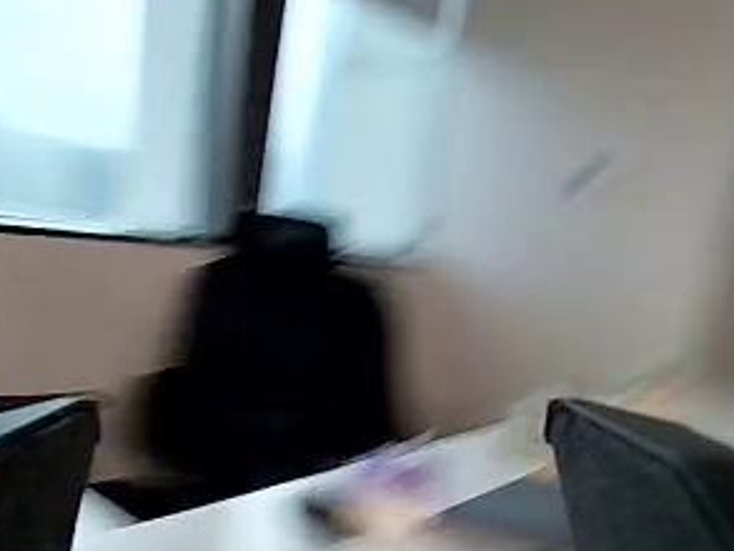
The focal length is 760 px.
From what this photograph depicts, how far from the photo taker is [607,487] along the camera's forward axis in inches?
3.34

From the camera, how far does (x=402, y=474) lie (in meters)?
0.90

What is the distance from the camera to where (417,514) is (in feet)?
2.87

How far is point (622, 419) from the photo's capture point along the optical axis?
89 mm

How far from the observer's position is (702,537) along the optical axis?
0.07m
